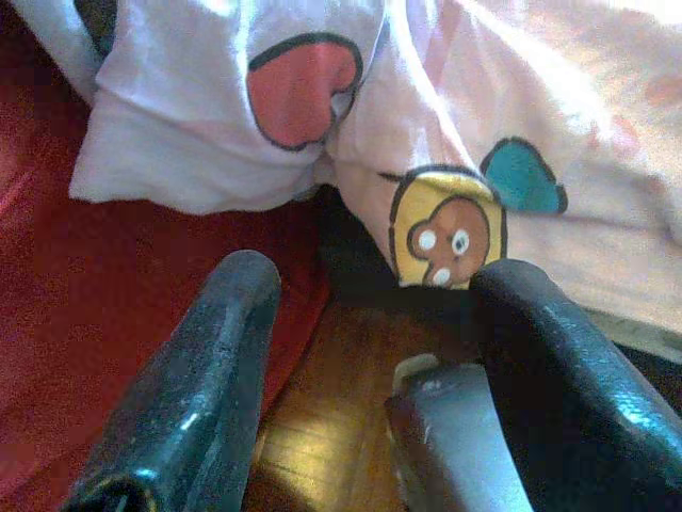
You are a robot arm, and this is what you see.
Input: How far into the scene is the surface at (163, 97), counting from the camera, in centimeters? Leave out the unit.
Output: 16.8
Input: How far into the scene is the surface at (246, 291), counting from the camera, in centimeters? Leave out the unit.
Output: 8.0
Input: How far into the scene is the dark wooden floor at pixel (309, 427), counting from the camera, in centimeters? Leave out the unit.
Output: 55.2
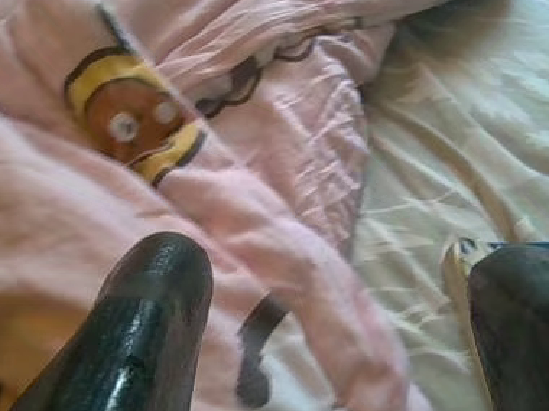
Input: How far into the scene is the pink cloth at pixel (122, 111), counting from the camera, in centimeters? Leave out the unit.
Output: 26.3
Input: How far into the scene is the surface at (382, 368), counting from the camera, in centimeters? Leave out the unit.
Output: 20.8
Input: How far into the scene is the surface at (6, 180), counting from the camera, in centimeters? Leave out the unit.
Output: 20.4
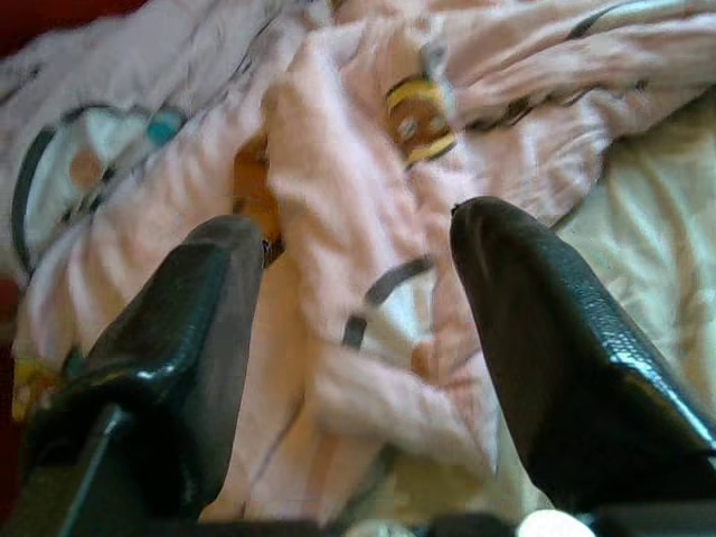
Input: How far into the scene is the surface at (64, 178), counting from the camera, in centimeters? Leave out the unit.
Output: 37.0
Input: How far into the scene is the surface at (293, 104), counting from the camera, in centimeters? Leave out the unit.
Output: 31.2
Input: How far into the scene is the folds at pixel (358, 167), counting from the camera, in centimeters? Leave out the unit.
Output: 28.5
